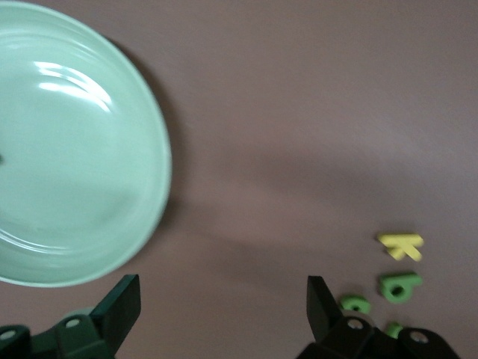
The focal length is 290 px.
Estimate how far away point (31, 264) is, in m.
0.228
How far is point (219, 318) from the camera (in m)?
0.260
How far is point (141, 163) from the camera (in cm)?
22.3
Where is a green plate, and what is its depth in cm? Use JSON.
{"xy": [113, 224], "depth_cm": 23.1}
